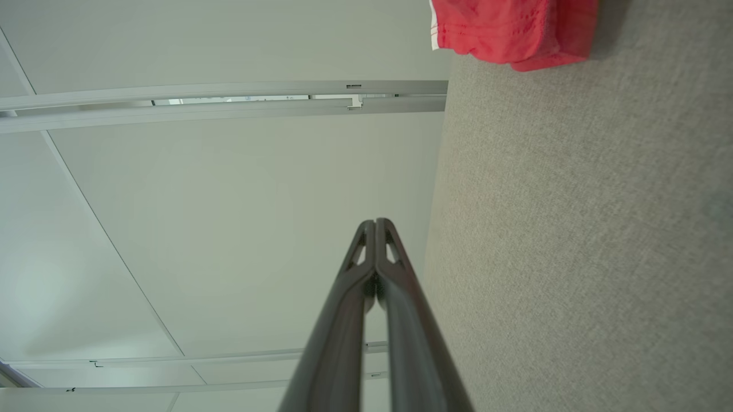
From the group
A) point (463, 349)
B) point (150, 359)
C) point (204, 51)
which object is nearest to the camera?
point (463, 349)

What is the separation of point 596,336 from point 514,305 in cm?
7.4

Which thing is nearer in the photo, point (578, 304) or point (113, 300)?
point (578, 304)

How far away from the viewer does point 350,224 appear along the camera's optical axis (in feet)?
2.76

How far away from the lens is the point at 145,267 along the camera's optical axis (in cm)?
84.4

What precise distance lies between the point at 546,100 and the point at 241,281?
94.7 centimetres

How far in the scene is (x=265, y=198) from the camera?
2.495 ft

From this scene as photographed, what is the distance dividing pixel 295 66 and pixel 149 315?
0.97 metres

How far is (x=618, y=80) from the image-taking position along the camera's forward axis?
0.13 m

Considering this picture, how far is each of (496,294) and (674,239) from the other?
0.495 feet

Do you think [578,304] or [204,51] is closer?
[578,304]

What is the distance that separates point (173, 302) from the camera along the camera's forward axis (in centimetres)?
92.7

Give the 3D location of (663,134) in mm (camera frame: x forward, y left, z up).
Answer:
(109, -120, 29)

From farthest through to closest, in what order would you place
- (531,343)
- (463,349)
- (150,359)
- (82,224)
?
(150,359) > (82,224) > (463,349) > (531,343)

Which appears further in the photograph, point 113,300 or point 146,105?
point 113,300

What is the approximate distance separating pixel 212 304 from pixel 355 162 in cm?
69.4

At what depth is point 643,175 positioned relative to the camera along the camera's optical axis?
4.68 inches

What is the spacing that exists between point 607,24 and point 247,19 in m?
0.63

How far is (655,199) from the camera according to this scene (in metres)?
0.11

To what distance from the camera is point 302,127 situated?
677mm

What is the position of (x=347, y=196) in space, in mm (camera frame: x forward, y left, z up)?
(793, 55, 26)

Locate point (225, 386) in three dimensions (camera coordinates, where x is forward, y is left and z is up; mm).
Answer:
(1221, 627, -797)

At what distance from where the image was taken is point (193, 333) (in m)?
1.02
